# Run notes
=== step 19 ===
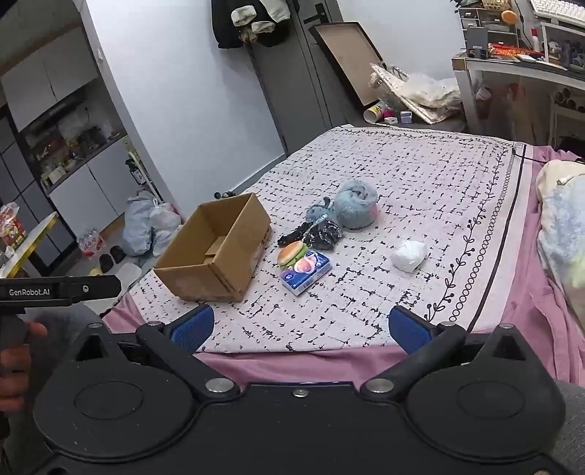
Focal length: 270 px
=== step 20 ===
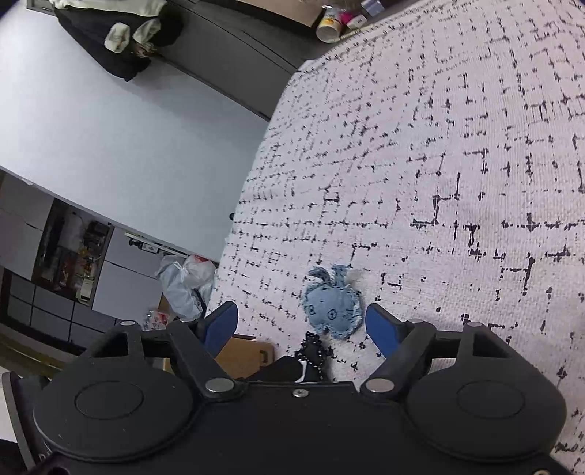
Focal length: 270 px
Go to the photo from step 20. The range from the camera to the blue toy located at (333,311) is 8.8 inches.
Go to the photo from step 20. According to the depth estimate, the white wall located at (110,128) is 40.0 inches from the camera.
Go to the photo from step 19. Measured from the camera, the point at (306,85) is 57.0 inches away.
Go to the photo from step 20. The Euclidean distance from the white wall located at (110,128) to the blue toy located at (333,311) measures 54.7 inches.
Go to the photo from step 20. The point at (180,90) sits 48.4 inches from the camera.
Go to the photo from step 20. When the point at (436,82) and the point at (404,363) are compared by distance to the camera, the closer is the point at (404,363).
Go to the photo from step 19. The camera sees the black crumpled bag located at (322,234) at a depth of 18.1 inches.
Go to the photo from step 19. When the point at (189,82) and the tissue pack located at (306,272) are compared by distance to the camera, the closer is the tissue pack located at (306,272).
